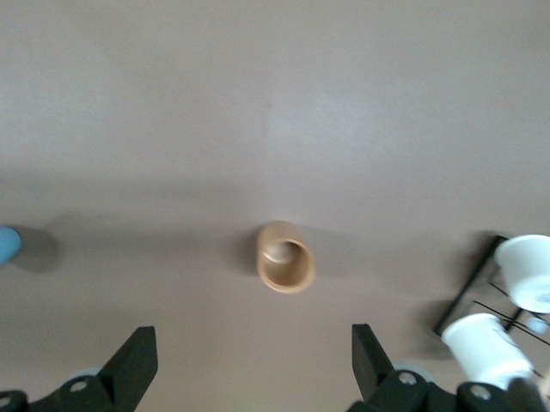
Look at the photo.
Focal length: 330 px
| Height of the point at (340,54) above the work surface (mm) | 0 |
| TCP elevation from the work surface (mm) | 421 |
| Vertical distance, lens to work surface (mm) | 572 |
